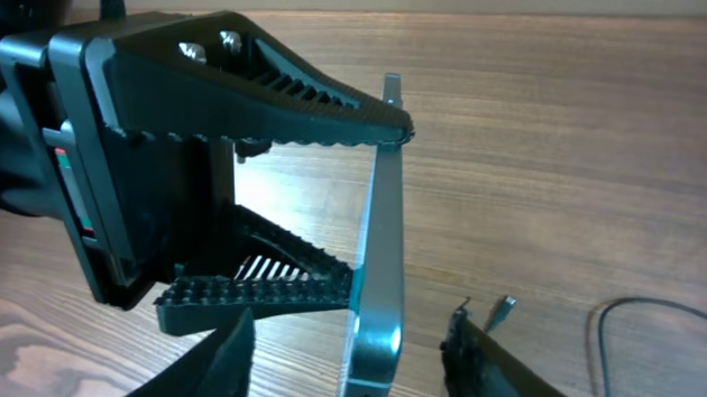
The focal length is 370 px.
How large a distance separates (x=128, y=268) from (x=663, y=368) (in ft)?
1.595

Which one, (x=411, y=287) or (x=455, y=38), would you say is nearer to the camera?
(x=411, y=287)

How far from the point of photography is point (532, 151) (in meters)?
0.461

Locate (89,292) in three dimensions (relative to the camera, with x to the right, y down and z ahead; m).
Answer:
(-0.394, 0.140, 0.535)

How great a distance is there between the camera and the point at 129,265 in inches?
5.36

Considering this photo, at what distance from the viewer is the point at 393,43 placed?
0.550 meters

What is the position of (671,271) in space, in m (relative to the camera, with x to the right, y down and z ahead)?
(0.343, 0.080, 0.393)

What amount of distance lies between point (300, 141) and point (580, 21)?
1.837 feet

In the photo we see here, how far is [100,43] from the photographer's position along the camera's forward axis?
8.3 centimetres

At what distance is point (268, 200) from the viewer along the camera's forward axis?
517 millimetres

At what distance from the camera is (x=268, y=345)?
45.8 cm

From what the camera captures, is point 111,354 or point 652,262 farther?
point 111,354

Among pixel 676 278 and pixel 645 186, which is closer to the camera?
pixel 676 278

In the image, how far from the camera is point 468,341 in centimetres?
7.7

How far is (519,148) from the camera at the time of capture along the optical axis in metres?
0.465

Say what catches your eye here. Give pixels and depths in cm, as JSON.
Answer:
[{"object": "phone", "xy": [378, 276], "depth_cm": 7.0}]

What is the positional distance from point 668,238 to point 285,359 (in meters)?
0.462

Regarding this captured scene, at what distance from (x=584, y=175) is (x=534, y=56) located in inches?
7.04
